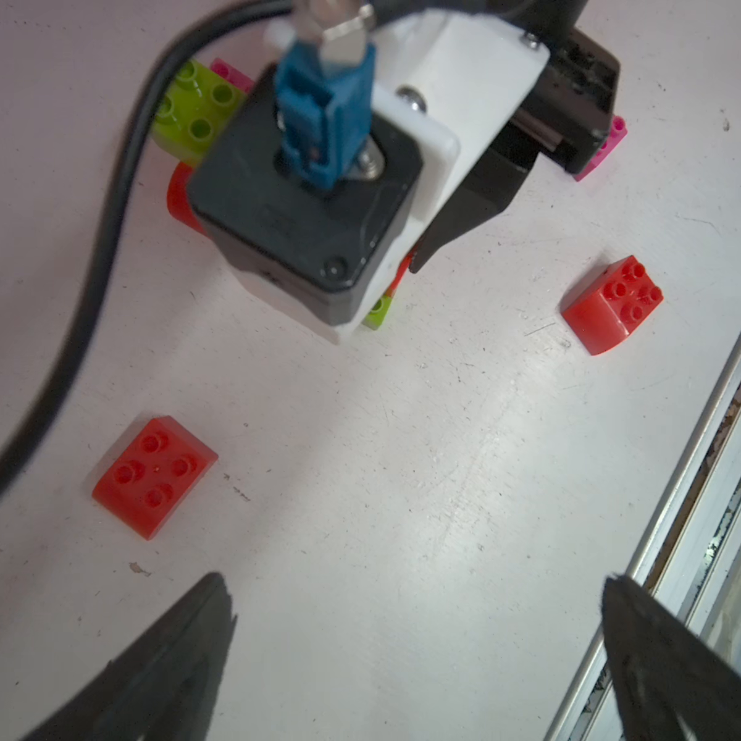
Input: how far left-right is the lime green brick at (201, 101) relative to the hand
Reply in plain English.
Output: 8.2 cm to the left, more or less.
Input: How much up or down, in gripper terms, separates the jaws' aim from the lime green brick at (201, 101)? Reply in plain English.
Output: The lime green brick at (201, 101) is 10.1 cm up.
Input: Along the approach direction, how far is the lime green brick at (201, 101) past the fingertips? Reply in plain English.
Output: 12.7 cm or so.
